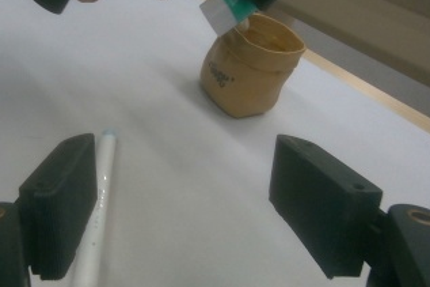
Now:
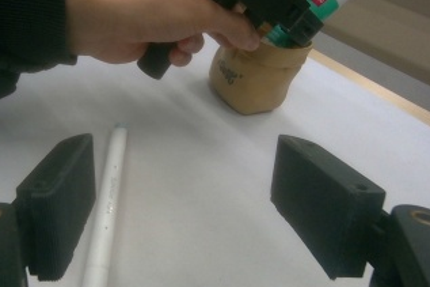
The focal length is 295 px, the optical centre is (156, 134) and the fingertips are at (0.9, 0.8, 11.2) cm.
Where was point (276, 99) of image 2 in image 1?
[267, 103]
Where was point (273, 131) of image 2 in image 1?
[266, 133]
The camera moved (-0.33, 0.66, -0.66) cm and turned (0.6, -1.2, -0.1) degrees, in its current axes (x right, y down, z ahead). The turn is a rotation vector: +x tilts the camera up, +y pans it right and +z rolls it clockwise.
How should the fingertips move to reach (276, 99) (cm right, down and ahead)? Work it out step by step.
In image 1: (267, 103)
Lens distortion: small
With the camera's turn undone = (267, 103) rotated by (-0.6, 1.2, 0.1) degrees = (274, 106)
Disparity in y = 106 − 99 = 7 px, too small to triangulate
Depth by eye ≈ 29.0 cm
Right of the camera = (x − centre x) × depth ÷ focal length = (276 − 156) × 29.0 ÷ 295 = 11.8 cm
Down from the camera = (y − centre y) × depth ÷ focal length = (99 − 134) × 29.0 ÷ 295 = -3.4 cm
Offset = (right, down, depth) − fingertips = (11.8, -3.4, 29.0) − (0.9, 0.8, 11.2) = (10.9, -4.2, 17.8) cm
Between the fingers? no
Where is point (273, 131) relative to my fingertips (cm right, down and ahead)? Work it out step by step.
In image 1: (266, 133)
Lens distortion: small
With the camera's turn undone = (266, 133) rotated by (-0.6, 1.2, 0.1) degrees = (273, 136)
Disparity in y = 136 − 131 = 5 px, too small to triangulate
Depth by eye ≈ 29.1 cm
Right of the camera = (x − centre x) × depth ÷ focal length = (273 − 156) × 29.1 ÷ 295 = 11.5 cm
Down from the camera = (y − centre y) × depth ÷ focal length = (131 − 134) × 29.1 ÷ 295 = -0.3 cm
Offset = (right, down, depth) − fingertips = (11.5, -0.3, 29.1) − (0.9, 0.8, 11.2) = (10.6, -1.1, 17.9) cm
Between the fingers? no
